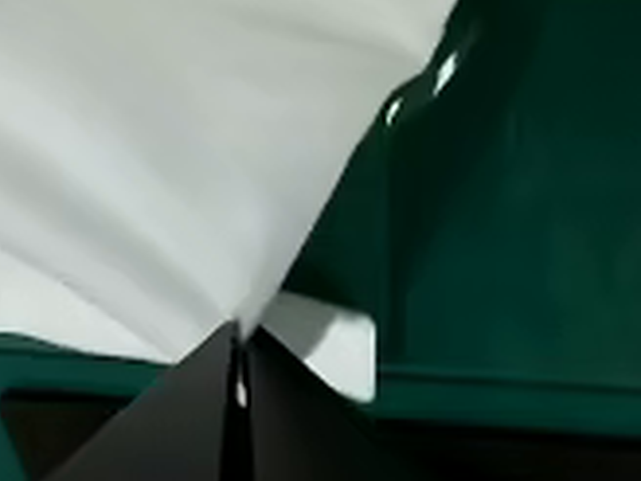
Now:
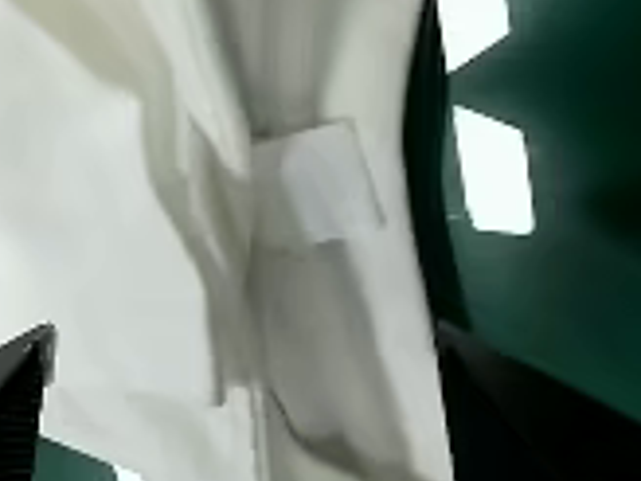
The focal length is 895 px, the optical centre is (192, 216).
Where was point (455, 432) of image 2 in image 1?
on the gripper
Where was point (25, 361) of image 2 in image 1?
on the gripper
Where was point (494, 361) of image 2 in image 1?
on the gripper
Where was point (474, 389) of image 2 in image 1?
on the gripper
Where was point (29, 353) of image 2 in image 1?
on the gripper
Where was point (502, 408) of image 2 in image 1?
on the gripper
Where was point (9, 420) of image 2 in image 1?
on the gripper
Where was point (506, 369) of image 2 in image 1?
on the gripper
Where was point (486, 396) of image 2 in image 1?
on the gripper
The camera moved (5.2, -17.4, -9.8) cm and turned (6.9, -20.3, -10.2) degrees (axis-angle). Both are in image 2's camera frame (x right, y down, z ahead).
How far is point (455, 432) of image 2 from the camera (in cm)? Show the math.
Match in image 1: it moves with the camera, so can't triangulate
Depth ≈ 15.7 cm
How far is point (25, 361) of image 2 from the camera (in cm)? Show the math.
Match in image 1: it moves with the camera, so can't triangulate
Depth ≈ 14.7 cm
